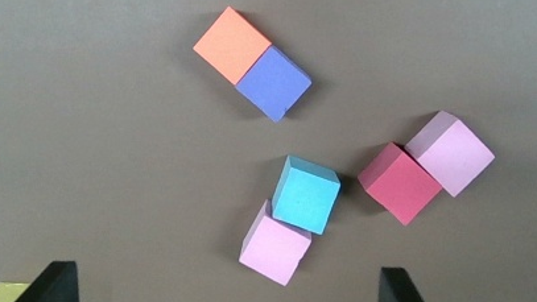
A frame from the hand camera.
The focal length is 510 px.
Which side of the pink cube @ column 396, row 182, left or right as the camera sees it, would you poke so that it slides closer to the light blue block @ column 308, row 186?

right

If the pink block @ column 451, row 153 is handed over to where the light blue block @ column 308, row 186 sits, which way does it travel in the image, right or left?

left

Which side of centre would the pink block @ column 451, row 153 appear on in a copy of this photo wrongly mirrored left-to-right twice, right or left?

right

